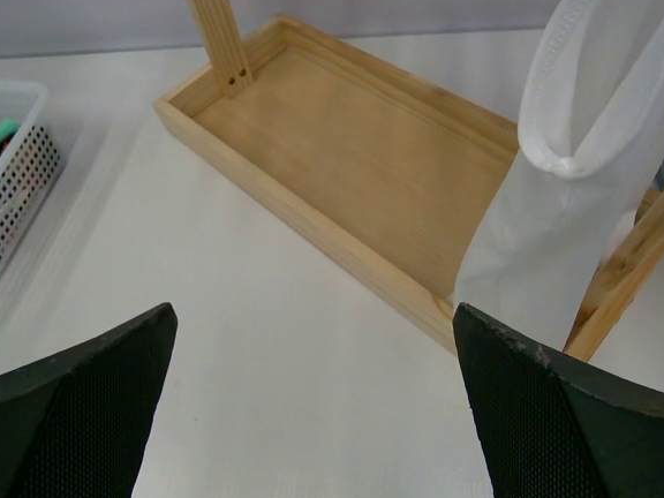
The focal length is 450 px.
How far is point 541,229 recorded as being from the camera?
0.682 feet

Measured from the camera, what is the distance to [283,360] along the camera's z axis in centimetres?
43.8

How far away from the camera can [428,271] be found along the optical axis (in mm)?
466

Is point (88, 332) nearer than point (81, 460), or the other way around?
point (81, 460)

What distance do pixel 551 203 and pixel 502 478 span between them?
0.12 meters

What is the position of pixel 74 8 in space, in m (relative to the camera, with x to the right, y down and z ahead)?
(-0.424, -0.395, 0.727)

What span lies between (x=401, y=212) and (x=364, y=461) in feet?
0.85

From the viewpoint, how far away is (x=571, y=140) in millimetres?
169

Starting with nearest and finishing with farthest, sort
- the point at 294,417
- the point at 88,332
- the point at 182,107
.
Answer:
the point at 294,417
the point at 88,332
the point at 182,107

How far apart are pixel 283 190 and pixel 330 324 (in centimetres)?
14.9

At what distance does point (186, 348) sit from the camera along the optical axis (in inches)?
17.95

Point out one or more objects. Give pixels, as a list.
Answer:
- white mesh bag (578, 142)

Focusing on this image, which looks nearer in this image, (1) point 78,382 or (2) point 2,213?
(1) point 78,382

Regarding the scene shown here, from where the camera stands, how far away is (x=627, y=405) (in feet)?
0.24

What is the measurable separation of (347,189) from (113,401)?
1.467 ft

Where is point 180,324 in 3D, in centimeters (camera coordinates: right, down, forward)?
(-15.9, 7.9, 47.1)

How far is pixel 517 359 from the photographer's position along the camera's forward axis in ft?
0.34

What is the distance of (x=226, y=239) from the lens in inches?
20.51
